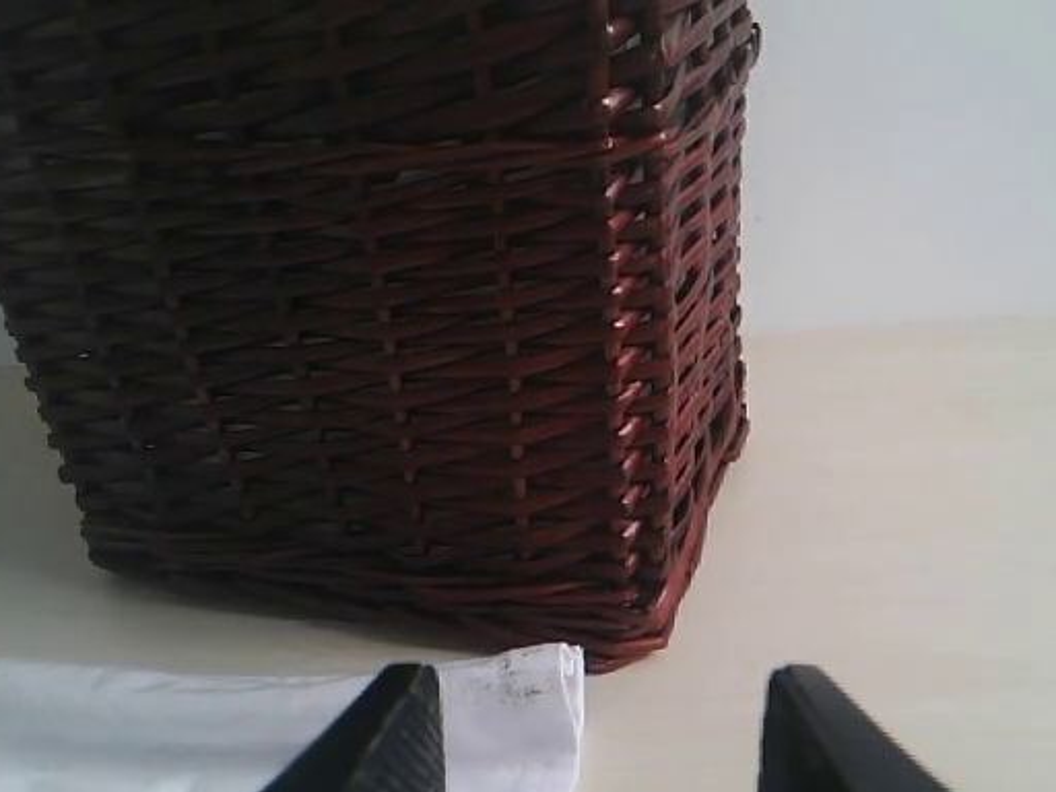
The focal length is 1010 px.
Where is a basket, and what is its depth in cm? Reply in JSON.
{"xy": [366, 283], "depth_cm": 35.3}
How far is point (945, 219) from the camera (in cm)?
65.1
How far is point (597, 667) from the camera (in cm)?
40.6
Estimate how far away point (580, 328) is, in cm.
34.4
